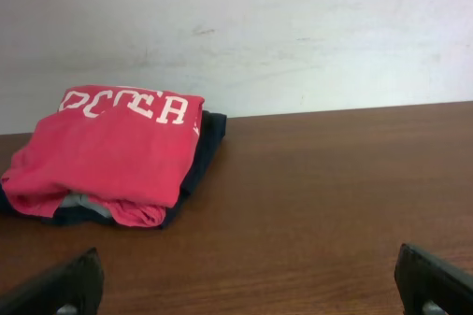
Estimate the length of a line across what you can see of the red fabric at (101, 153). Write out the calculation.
Real span ≈ 20.0 cm
Edge pixels: (26, 145), (191, 163)
Span in the image = sqrt((191 - 26)^2 + (163 - 145)^2) = 166 px
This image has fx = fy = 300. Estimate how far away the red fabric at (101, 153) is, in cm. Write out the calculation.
Depth = focal length * real span / span in the image = 300 * 20.0 / 166 = 36.1 cm
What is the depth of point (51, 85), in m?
0.570
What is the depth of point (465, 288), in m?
0.066
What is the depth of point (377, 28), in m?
0.562
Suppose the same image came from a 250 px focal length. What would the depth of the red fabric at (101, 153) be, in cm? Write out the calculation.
Depth = focal length * real span / span in the image = 250 * 20.0 / 166 = 30.1 cm
